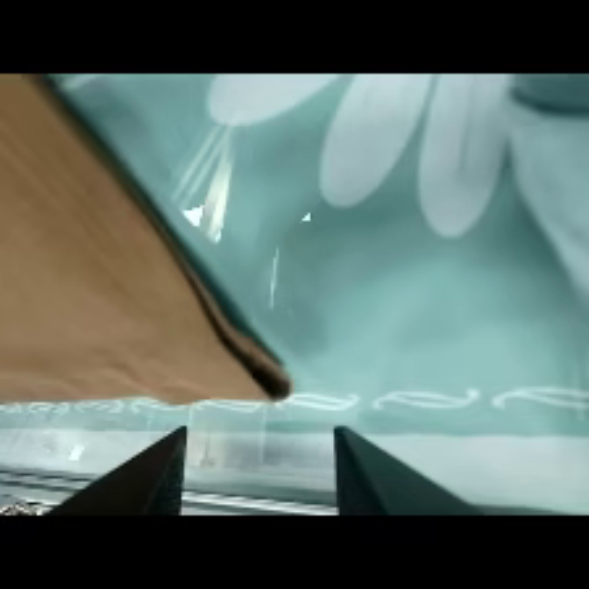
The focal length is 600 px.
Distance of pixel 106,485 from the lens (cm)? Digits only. 14.6
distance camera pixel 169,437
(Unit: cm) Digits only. 18.4
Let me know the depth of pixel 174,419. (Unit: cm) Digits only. 31.5
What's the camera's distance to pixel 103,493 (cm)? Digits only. 14.0
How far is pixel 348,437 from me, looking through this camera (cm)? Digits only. 18.6
